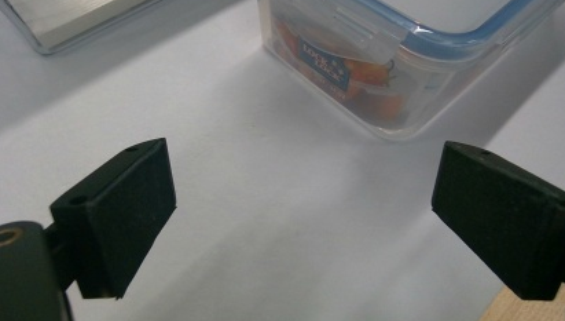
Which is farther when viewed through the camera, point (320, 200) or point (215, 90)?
point (215, 90)

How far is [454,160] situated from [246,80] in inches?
4.95

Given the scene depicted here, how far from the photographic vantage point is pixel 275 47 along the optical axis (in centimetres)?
18.1

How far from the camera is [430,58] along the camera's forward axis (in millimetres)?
102

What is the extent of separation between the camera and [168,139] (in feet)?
0.52

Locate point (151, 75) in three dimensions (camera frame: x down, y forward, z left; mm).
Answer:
(-52, 182, 80)

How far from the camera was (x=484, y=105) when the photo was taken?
0.545 feet

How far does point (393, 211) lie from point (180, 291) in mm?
98

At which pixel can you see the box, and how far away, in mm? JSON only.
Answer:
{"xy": [404, 58], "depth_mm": 110}

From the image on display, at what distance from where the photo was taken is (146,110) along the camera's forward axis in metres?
0.17

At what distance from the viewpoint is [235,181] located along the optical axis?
5.71 inches

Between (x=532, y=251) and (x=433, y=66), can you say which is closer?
(x=532, y=251)

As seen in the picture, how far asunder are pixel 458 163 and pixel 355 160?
6.7 centimetres

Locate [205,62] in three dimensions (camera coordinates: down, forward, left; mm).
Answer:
(-61, 187, 48)

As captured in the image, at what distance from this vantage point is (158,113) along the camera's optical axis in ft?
0.55

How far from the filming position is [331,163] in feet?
0.49

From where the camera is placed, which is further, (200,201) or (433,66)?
(200,201)

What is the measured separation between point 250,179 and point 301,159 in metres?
0.03
